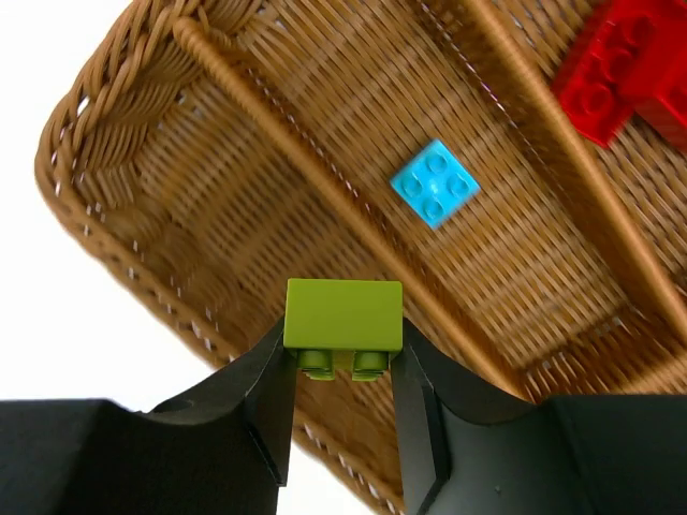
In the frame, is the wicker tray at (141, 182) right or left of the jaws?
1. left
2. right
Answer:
1
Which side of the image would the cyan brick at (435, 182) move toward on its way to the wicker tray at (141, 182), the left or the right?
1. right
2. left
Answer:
2
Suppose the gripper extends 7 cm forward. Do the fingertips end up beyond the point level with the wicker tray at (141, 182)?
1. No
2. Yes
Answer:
1
